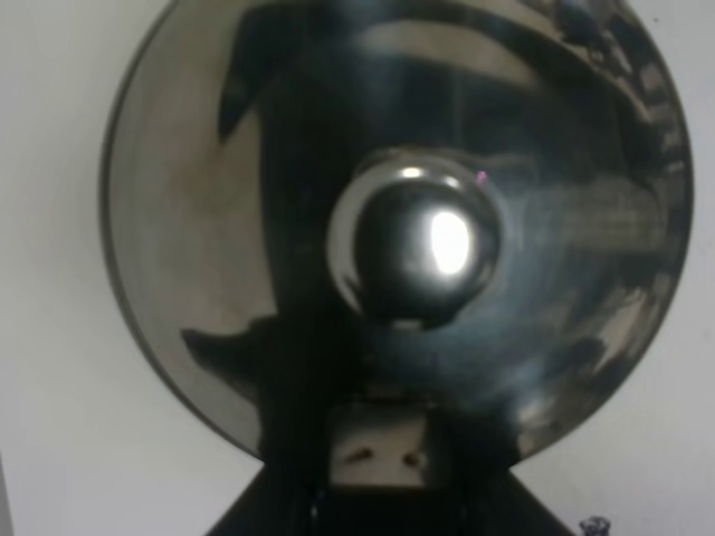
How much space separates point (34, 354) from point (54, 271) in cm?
4.8

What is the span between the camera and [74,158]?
308 mm

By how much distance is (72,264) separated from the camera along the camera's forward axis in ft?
1.061

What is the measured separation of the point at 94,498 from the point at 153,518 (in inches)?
1.51

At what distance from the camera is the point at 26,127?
1.033 feet

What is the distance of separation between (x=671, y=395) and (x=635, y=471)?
31 millimetres

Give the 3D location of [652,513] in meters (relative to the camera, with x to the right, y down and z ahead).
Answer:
(0.098, 0.082, 0.233)

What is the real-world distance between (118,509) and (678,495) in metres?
0.262

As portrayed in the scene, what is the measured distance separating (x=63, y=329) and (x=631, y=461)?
26.2 cm

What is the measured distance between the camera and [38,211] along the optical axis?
0.324 m

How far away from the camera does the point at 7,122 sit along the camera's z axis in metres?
0.319

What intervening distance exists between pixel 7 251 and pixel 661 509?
0.311 m

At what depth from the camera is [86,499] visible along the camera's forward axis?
1.165 ft

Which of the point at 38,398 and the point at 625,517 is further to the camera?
the point at 38,398

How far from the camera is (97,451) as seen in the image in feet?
1.126

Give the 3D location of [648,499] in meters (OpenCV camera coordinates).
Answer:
(0.097, 0.078, 0.233)

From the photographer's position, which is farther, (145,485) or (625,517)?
(145,485)

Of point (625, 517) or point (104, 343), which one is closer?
point (625, 517)

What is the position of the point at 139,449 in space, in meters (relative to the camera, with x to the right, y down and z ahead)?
(-0.109, 0.086, 0.331)

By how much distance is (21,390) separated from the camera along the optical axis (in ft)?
1.164

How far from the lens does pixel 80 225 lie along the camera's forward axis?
0.315 meters
